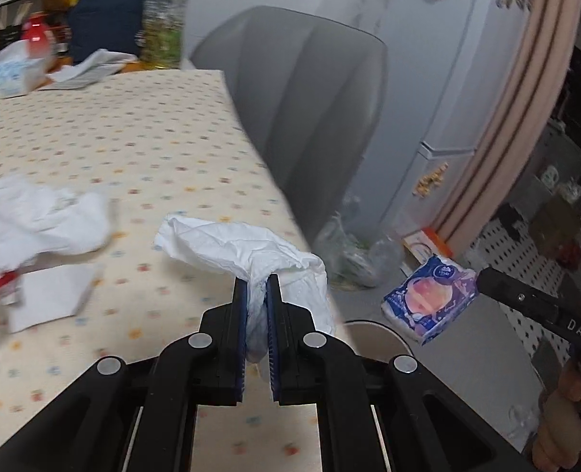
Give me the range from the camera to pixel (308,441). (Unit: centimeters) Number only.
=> 15
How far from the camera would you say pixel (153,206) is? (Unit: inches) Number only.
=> 9
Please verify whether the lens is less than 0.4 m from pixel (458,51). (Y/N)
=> N
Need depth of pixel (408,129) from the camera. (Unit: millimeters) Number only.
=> 958
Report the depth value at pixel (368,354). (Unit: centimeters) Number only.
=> 65
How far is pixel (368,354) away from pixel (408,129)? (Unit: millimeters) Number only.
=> 767
